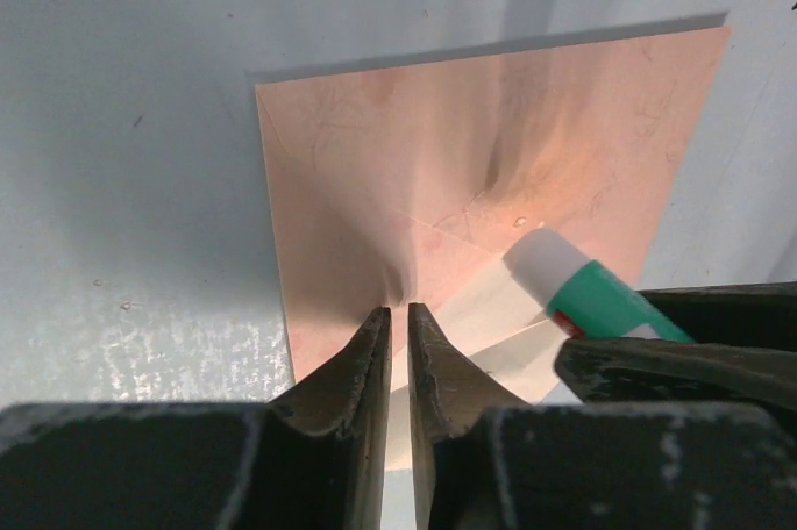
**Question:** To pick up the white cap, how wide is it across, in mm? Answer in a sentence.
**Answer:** I'd estimate 17 millimeters.

